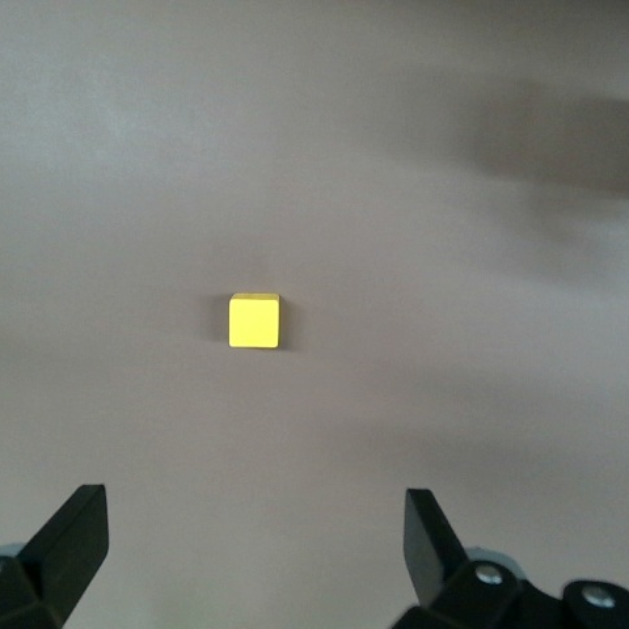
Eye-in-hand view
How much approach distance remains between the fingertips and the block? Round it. Something like 35 cm.
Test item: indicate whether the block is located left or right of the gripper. Pretty sure it's left.
